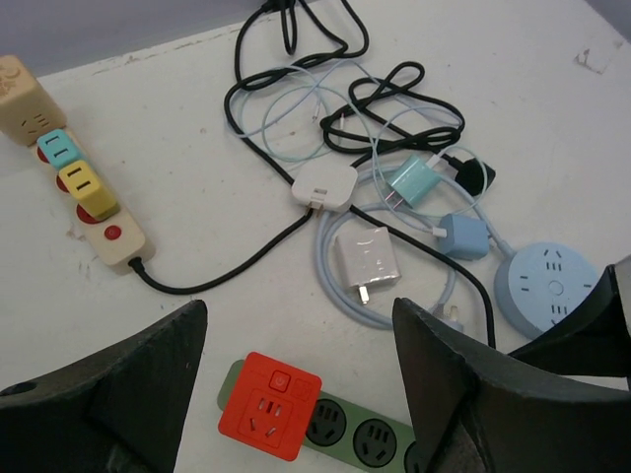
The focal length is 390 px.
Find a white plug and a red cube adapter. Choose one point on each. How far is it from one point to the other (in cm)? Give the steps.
White plug: pixel (325, 182), depth ≈ 41.2 cm
Red cube adapter: pixel (268, 413), depth ≈ 26.6 cm
Offset across the image ≈ 18.6 cm
Depth offset = 41.2 - 26.6 = 14.6 cm
Straight-line distance = √(offset across the image² + depth offset²) = √(18.6² + 14.6²) = 23.6 cm
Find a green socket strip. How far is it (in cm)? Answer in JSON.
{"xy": [342, 450], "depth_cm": 31.3}
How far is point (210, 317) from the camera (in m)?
0.38
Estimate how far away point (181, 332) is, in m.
0.12
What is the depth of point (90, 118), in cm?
45.8
